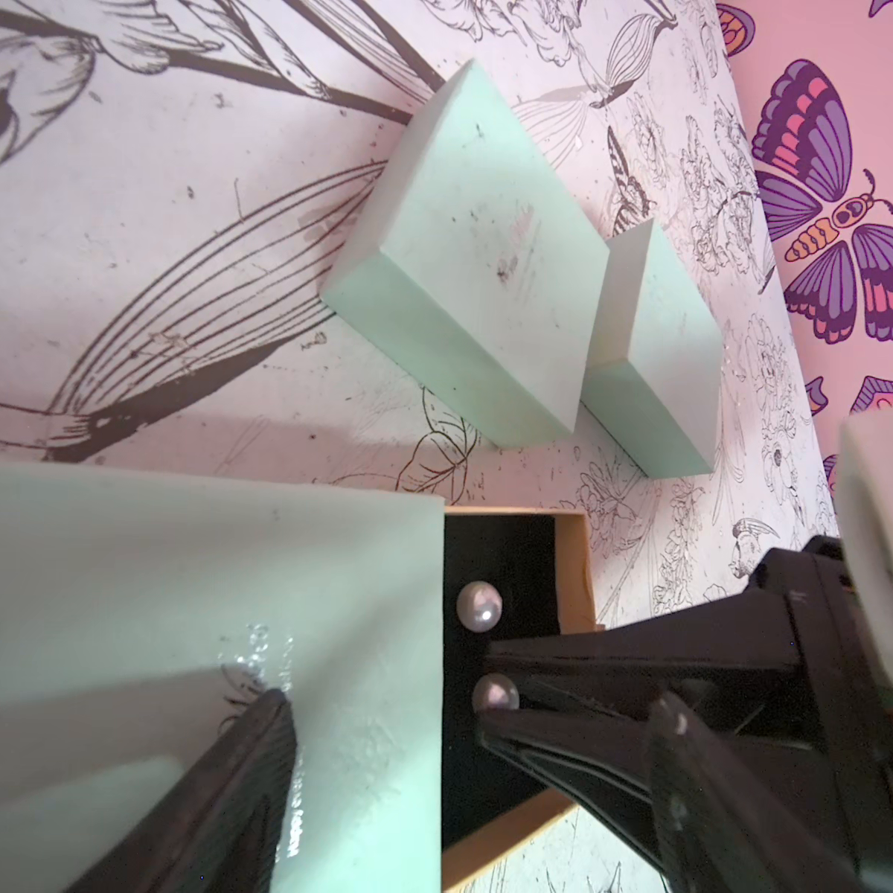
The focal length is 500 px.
Is the larger mint-green block at pixel x=463, y=280 at a distance of less than 5 cm from the tips of the gripper fingers? -> nope
